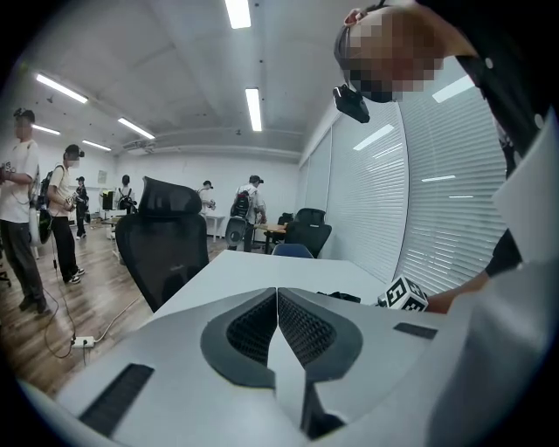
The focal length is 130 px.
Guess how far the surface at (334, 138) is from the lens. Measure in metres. 1.448 m.
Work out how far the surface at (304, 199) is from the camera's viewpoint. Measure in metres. 2.833 m.
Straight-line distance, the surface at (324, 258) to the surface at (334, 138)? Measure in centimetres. 154.8 cm.
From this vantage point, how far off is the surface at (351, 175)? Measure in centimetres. 111.0 cm.
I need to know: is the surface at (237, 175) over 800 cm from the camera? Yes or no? No.
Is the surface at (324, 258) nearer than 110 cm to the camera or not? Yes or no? No.
